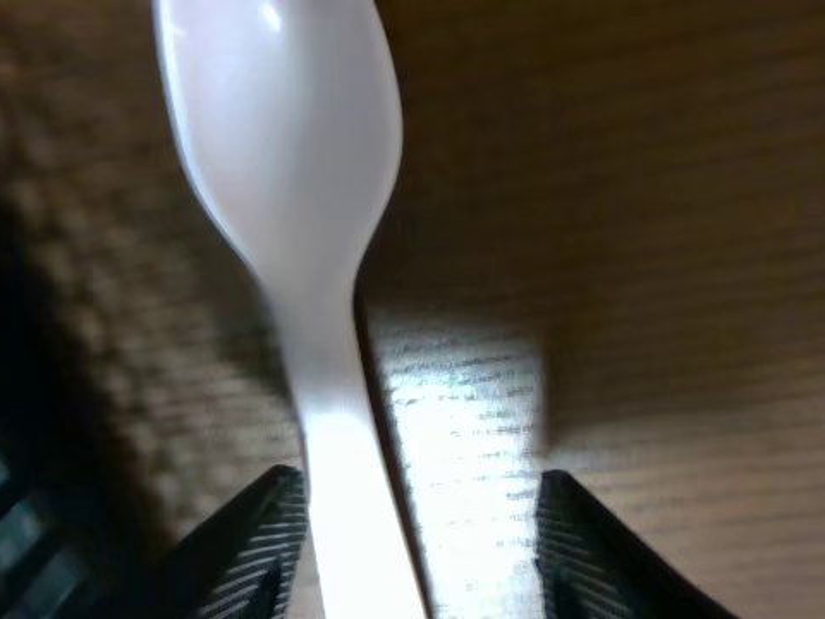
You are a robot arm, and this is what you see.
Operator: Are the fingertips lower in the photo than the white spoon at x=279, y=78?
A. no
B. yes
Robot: B. yes
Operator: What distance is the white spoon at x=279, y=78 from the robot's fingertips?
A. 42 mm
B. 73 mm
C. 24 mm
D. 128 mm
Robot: B. 73 mm
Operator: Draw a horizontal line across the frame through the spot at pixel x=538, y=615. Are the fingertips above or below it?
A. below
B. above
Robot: B. above
